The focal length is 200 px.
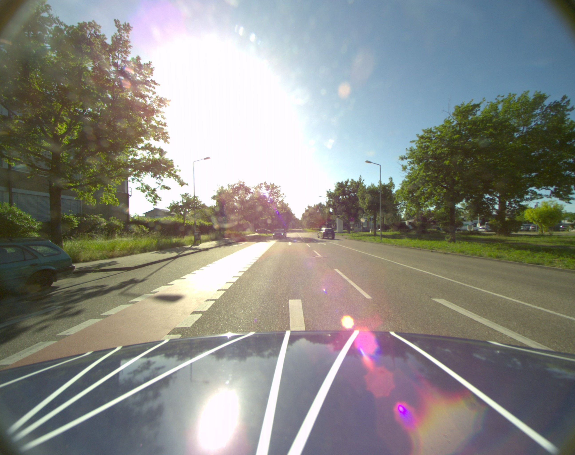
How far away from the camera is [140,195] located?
1518cm

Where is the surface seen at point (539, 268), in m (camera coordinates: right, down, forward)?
(9.92, 1.55, 7.99)

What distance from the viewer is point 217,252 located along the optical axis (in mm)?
14869

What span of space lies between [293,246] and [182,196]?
14.3 meters

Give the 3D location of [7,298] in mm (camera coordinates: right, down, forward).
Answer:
(-7446, 1815, 5350)

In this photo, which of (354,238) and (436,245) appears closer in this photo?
(436,245)

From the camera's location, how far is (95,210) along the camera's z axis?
20944 millimetres

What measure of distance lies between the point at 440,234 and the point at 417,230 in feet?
15.5

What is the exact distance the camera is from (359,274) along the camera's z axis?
23.5 feet

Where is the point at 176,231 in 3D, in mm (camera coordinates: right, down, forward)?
(-13972, 176, 25172)

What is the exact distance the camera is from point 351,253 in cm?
1274

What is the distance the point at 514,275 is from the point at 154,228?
30.3 meters

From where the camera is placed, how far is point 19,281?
5.02 metres

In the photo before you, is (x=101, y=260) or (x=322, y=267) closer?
(x=322, y=267)

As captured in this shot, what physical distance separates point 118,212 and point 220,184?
14536 mm

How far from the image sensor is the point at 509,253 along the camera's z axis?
10.6 metres

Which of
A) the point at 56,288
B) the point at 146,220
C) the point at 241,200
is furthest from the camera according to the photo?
the point at 241,200

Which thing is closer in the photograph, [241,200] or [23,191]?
[23,191]

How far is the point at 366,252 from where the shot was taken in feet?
43.7

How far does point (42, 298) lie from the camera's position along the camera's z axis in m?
5.40

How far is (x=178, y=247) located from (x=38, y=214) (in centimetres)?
1118

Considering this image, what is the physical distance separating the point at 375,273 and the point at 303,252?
641cm

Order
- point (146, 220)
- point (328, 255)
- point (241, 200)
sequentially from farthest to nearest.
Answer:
point (241, 200)
point (146, 220)
point (328, 255)
